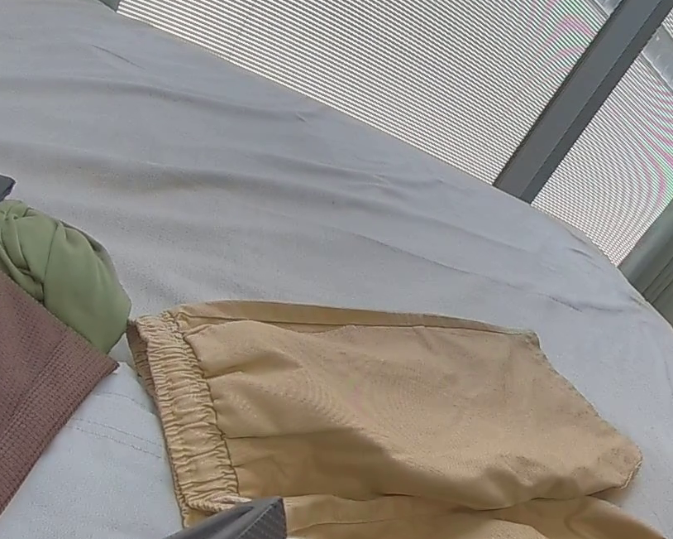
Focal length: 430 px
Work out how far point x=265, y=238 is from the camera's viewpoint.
approx. 463 millimeters

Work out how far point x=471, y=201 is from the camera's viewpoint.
approx. 1013 millimeters

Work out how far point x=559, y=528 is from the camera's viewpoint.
approx. 286 millimeters

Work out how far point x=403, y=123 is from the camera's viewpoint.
approx. 1317 millimeters

